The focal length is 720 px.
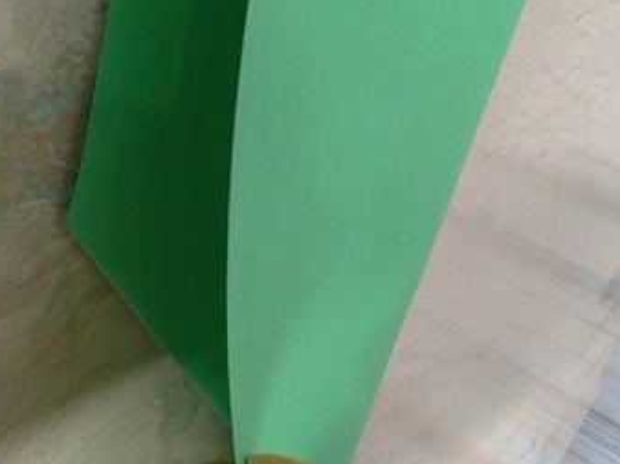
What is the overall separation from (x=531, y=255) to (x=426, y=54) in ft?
0.532

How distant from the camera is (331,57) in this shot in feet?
0.273

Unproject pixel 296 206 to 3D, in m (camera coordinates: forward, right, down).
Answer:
(0.087, -0.002, -0.003)

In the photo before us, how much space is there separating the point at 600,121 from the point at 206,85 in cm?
20.4

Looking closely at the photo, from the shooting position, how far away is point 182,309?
0.077 m

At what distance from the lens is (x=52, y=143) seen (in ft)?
0.245

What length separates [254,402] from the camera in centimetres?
9.1

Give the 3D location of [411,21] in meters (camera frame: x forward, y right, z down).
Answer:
(0.097, 0.013, -0.028)

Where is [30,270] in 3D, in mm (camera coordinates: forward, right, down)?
(80, -32, 4)

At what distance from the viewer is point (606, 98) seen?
236 millimetres

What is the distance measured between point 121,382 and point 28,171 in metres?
0.041

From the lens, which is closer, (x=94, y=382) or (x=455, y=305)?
(x=94, y=382)

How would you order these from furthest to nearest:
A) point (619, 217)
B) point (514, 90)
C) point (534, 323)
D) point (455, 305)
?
point (619, 217) > point (534, 323) > point (455, 305) > point (514, 90)

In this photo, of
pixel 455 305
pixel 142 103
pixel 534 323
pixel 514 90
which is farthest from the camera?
pixel 534 323

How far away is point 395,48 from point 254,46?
0.029 m

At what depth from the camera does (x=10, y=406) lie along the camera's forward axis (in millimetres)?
87

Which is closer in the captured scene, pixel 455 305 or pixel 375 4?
pixel 375 4

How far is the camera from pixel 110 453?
4.30 inches

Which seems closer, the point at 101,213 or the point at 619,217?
the point at 101,213

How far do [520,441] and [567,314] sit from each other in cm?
10.1

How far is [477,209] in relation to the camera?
190 millimetres

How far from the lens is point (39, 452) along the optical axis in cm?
9.5

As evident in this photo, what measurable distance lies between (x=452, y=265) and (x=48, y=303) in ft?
0.421
